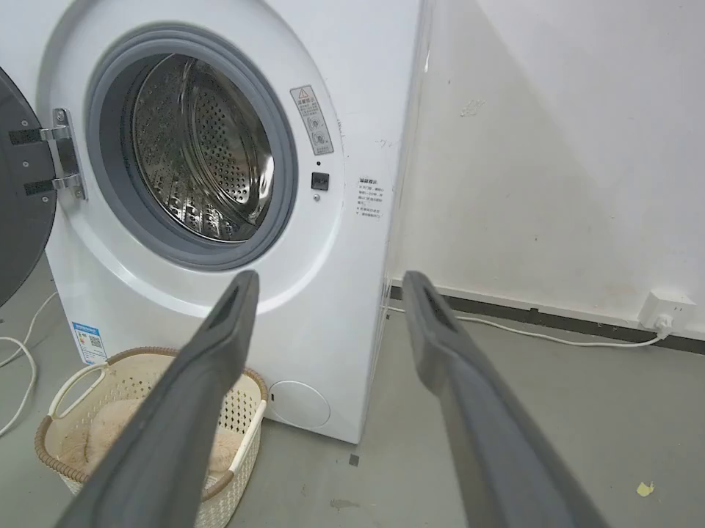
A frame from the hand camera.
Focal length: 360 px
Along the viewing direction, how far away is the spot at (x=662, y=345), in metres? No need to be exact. 1.01m
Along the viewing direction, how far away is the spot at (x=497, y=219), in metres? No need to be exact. 0.96m
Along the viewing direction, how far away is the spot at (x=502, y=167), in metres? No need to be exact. 0.90m
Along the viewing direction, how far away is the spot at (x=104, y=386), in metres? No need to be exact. 0.57m
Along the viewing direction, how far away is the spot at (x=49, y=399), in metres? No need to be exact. 0.67m
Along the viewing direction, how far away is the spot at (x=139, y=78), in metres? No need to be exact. 0.50m
